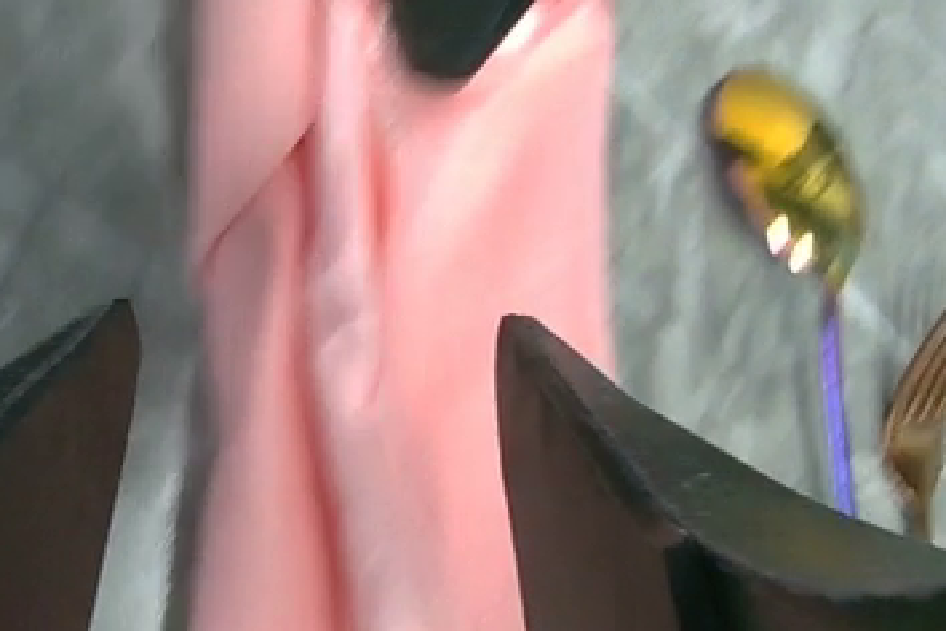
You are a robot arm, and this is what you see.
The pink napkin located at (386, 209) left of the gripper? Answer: No.
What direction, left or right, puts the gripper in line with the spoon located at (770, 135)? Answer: Confirmed: right.
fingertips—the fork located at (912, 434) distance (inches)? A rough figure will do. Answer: Estimated at 8 inches.
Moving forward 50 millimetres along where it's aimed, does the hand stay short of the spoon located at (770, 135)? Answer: Yes.
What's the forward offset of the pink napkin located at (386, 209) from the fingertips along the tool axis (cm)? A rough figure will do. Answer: 5 centimetres more.
